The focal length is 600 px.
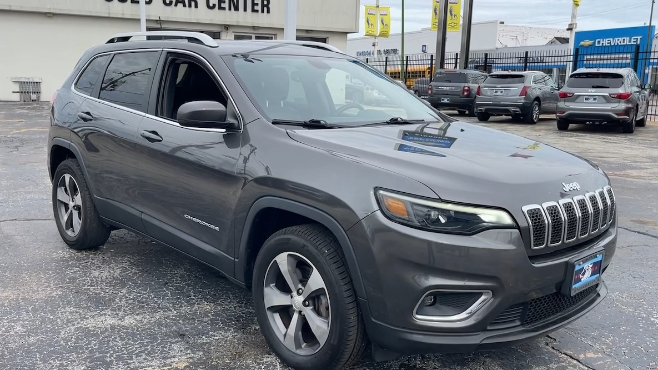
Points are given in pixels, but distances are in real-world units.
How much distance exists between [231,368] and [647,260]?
3.82m

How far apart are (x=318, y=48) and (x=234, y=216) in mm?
1827

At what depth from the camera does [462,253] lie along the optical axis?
8.36ft

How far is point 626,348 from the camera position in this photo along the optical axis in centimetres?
351

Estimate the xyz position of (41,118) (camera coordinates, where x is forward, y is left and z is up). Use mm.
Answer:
(17946, 8629, 1990)

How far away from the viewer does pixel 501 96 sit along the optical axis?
18.3 meters

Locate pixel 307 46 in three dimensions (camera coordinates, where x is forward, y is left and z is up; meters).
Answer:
(4.51, 0.16, 1.04)

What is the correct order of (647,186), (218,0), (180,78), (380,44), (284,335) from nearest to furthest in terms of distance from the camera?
1. (284,335)
2. (180,78)
3. (647,186)
4. (218,0)
5. (380,44)

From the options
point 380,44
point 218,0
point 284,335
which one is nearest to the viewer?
point 284,335

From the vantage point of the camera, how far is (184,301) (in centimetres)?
404

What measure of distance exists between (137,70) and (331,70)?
143 centimetres

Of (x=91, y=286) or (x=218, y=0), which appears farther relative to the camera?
(x=218, y=0)

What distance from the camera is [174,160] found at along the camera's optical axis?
148 inches

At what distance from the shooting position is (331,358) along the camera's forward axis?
113 inches

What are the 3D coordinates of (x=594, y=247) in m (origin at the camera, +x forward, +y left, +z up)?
(3.01, -1.33, -0.31)

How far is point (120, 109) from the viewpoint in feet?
14.4

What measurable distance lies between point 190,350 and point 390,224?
58.8 inches

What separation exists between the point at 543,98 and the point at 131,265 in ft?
56.0

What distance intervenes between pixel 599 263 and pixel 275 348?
5.70ft

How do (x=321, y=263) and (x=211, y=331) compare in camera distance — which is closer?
(x=321, y=263)

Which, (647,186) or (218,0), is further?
(218,0)

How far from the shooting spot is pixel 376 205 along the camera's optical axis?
265 centimetres

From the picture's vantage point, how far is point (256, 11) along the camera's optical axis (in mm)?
27858
